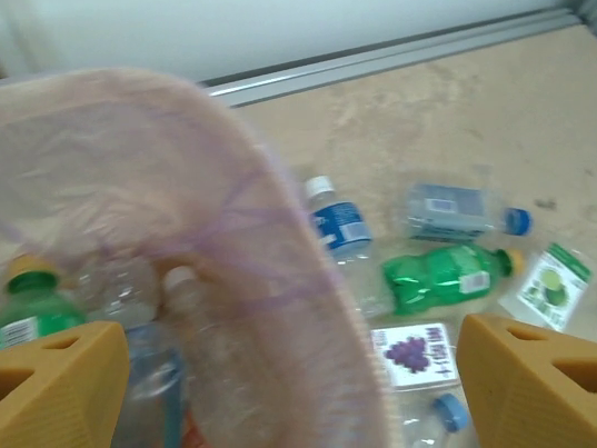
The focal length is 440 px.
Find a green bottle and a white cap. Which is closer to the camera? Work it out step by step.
Green bottle: pixel (453, 275), depth ≈ 44.1 cm
White cap: pixel (181, 275), depth ≈ 37.4 cm
Comparison: 37.4 < 44.1
Closer: white cap
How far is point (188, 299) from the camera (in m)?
0.354
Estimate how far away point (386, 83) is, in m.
0.638
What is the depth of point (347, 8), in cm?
64.3
